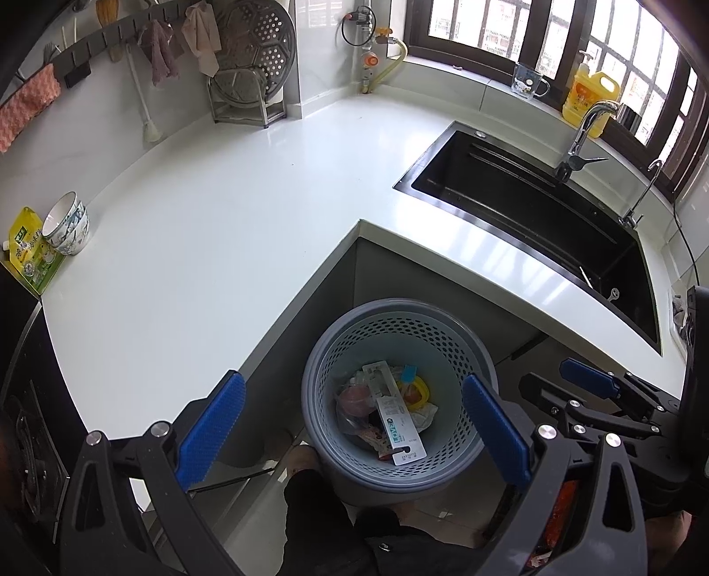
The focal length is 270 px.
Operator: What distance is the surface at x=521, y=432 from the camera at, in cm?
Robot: about 6.8 centimetres
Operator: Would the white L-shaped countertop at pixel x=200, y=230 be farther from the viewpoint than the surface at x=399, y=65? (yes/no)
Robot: no
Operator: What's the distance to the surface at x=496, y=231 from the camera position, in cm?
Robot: about 38.2 centimetres
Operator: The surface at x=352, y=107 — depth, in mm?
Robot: about 623 millimetres
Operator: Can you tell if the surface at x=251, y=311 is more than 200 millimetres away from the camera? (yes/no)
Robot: yes
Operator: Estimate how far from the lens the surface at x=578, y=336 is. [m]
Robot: about 0.293 metres
